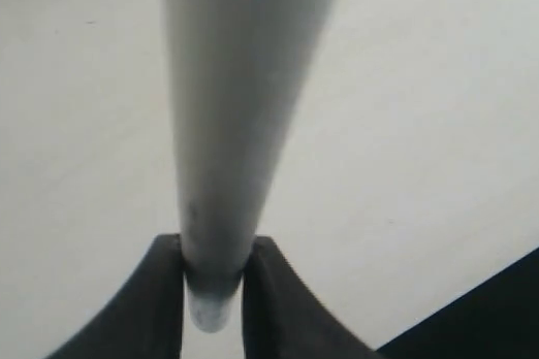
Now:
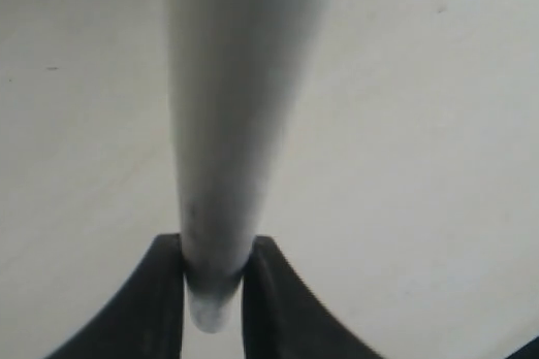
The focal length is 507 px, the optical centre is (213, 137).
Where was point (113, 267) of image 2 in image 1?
[142, 191]
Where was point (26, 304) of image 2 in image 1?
[71, 220]
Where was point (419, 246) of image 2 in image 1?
[402, 180]
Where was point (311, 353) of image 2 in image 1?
on the gripper
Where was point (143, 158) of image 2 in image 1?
[168, 98]
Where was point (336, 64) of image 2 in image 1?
[329, 21]
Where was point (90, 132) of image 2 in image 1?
[125, 75]
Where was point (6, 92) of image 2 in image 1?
[58, 40]
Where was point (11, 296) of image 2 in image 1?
[59, 213]
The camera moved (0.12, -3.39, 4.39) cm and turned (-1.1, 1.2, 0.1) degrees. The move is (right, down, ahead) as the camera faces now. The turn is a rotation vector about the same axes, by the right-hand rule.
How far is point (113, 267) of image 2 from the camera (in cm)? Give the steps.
In image 1: (142, 191)
Lens distortion: small
Without the rotation = (142, 191) rotated by (1.1, -1.2, -0.1) degrees = (131, 181)
Shift in y = 181 - 267 = -86 px
Pixels from centre = 181 - 137 = 44 px
Depth = (focal length × move down - pixels from centre × move ahead) / shift = (507 × (-3.39) - 44 × 4.39) / (-86) = (-1718.73 - 193.16) / (-86) = -1911.89 / (-86) = 22.2 cm
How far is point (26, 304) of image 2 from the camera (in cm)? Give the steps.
In image 1: (71, 220)
Lens distortion: small
Without the rotation = (71, 220) rotated by (1.1, -1.2, -0.1) degrees = (60, 211)
Shift in y = 211 - 304 = -93 px
Pixels from centre = 211 - 137 = 74 px
Depth = (focal length × move down - pixels from centre × move ahead) / shift = (507 × (-3.39) - 74 × 4.39) / (-93) = (-1718.73 - 324.86) / (-93) = -2043.59 / (-93) = 22.0 cm
